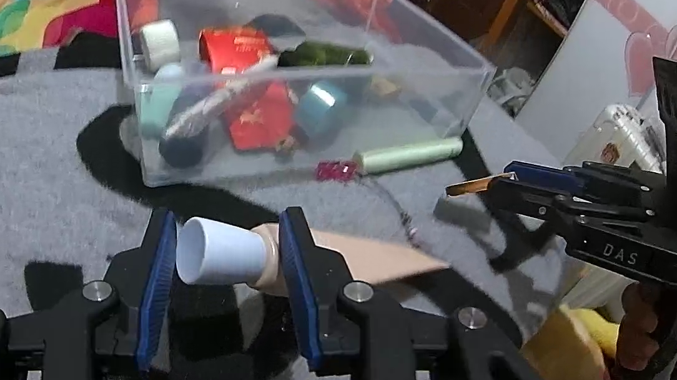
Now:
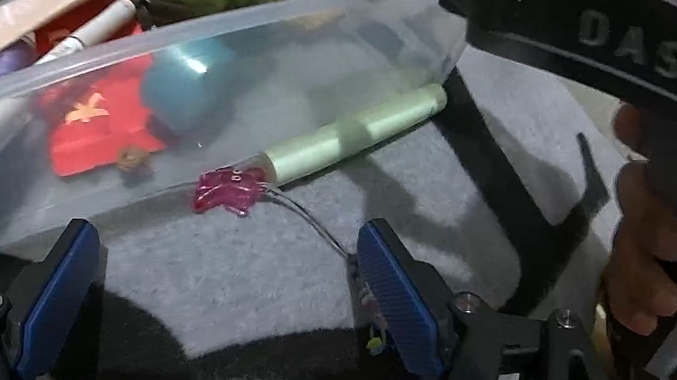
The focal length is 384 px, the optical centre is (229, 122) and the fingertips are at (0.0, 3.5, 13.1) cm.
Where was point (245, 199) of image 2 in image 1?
[345, 177]
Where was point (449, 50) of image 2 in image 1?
[463, 117]
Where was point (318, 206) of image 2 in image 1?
[386, 187]
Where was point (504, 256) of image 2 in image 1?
[494, 233]
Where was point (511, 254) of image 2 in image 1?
[498, 234]
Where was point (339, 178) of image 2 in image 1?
[396, 177]
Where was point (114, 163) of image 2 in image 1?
[272, 147]
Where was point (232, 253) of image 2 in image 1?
[339, 202]
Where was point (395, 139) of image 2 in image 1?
[430, 164]
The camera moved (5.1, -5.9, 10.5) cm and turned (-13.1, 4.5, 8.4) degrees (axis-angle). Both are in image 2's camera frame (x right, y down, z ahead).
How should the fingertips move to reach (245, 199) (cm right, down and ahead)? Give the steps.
Match in image 1: (345, 177)
Lens distortion: small
Without the rotation = (345, 177) rotated by (13.1, -4.5, -8.4) degrees = (313, 74)
Disparity in y = 74 - 199 = -125 px
Pixels from centre = 74 - 122 = -48 px
Depth = (focal length · move down - pixels from centre · move ahead) / disparity = (384 · (-5.9) - (-48) · 10.5) / (-125) = (-2265.6 - (-504)) / (-125) = -1761.6 / (-125) = 14.1 cm
Right of the camera = (x - centre x) · depth / focal length = (245 - 229) · 14.1 / 384 = 0.6 cm
Down from the camera = (y - centre y) · depth / focal length = (199 - 122) · 14.1 / 384 = 2.8 cm
Offset = (right, down, depth) - fingertips = (0.6, 2.8, 14.1) - (0.0, 3.5, 13.1) = (0.6, -0.7, 1.0) cm
Between the fingers? maybe
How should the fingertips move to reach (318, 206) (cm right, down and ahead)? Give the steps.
Match in image 1: (386, 187)
Lens distortion: small
Without the rotation = (386, 187) rotated by (13.1, -4.5, -8.4) degrees = (352, 78)
Disparity in y = 78 - 206 = -128 px
Pixels from centre = 78 - 122 = -44 px
Depth = (focal length · move down - pixels from centre · move ahead) / disparity = (384 · (-5.9) - (-44) · 10.5) / (-128) = (-2265.6 - (-462)) / (-128) = -1803.6 / (-128) = 14.1 cm
Right of the camera ≈ 3.4 cm
Down from the camera ≈ 3.2 cm
Offset = (right, down, depth) - fingertips = (3.4, 3.2, 14.1) - (0.0, 3.5, 13.1) = (3.4, -0.3, 1.0) cm
Between the fingers? maybe
